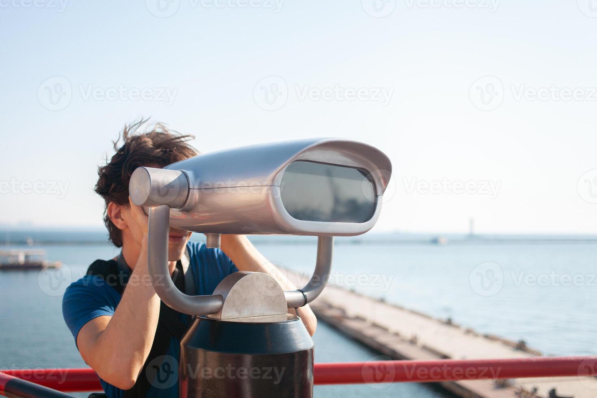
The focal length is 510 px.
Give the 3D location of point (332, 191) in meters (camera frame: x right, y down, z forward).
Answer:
(0.04, -0.01, 0.67)

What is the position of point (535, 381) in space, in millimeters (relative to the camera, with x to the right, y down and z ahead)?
(5958, 4580, 12922)

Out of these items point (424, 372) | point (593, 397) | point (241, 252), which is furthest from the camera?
point (593, 397)

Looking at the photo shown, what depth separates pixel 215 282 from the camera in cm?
143

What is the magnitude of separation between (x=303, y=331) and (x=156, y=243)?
25cm

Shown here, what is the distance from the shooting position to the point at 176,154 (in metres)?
1.18

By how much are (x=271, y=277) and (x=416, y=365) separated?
0.87 metres

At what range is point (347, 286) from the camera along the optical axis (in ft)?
132

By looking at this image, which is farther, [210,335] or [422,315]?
[422,315]

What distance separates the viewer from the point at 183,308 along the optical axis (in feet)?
2.35

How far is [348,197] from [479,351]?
17.2 meters

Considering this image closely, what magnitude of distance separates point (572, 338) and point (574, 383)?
17.8m

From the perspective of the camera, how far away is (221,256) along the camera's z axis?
1511 mm

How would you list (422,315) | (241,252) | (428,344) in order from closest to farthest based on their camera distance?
1. (241,252)
2. (428,344)
3. (422,315)

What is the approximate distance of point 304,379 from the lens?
2.35 feet

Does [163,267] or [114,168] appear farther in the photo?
[114,168]

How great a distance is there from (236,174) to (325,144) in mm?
118

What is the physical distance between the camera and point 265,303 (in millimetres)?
757

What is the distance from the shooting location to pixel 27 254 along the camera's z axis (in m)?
54.4

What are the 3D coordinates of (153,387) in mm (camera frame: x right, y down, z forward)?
(-323, 419, 1143)

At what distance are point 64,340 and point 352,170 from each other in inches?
1078

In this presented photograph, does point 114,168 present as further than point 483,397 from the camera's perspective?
No

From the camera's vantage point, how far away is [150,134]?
1.27m
